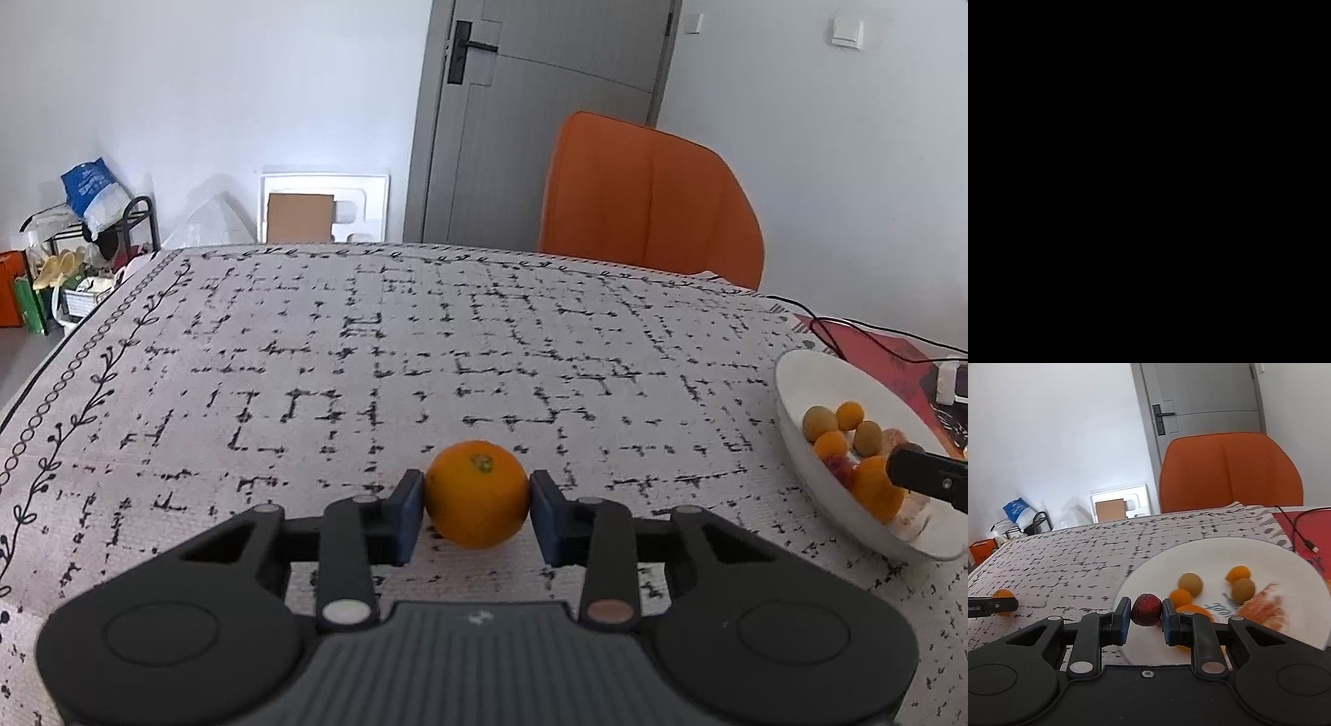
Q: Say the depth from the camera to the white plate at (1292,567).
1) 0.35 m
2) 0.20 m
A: 2) 0.20 m
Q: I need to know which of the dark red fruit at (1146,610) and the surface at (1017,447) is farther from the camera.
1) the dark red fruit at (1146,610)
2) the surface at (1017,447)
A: 2) the surface at (1017,447)
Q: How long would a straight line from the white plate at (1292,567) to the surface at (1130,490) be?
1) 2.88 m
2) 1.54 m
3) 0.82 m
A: 2) 1.54 m
